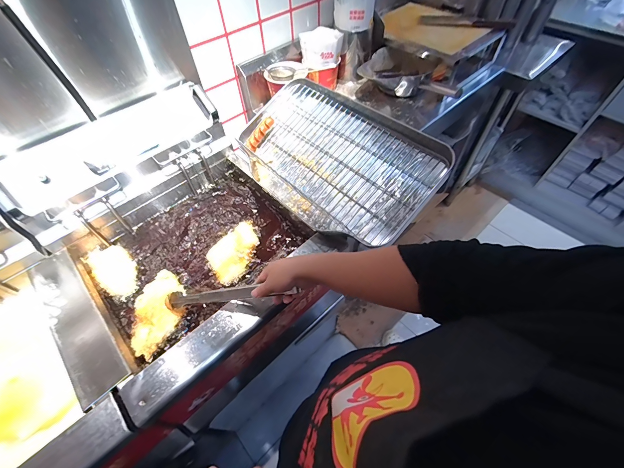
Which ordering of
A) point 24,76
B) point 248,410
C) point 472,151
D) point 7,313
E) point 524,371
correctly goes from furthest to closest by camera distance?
1. point 472,151
2. point 248,410
3. point 7,313
4. point 24,76
5. point 524,371

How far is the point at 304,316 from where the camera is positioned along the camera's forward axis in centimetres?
78.9

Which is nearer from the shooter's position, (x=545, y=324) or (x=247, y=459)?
(x=545, y=324)

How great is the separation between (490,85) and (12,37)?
56.14 inches

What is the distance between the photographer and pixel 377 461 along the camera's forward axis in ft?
0.60

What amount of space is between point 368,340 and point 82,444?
1.04 metres

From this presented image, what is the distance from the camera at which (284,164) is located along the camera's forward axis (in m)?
0.78

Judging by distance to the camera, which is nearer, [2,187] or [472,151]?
[2,187]

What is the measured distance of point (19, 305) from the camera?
2.110 ft

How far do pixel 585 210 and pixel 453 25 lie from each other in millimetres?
1206

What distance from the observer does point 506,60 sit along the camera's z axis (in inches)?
45.22

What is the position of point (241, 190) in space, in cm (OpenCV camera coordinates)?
(-19.9, -12.1, 82.7)

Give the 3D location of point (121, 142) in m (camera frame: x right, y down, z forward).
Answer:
(-0.456, -0.220, 0.705)

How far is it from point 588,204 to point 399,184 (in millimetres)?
1473

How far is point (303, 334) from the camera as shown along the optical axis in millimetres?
811

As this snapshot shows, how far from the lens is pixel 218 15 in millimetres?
773

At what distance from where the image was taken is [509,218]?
1630mm

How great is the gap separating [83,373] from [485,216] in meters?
1.81

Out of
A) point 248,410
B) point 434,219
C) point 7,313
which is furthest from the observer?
point 434,219

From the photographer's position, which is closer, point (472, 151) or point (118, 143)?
point (118, 143)

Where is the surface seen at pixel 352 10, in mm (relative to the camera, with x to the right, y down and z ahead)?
(119, -662, 869)

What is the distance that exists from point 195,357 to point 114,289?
285 mm

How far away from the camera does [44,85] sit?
1.971 feet
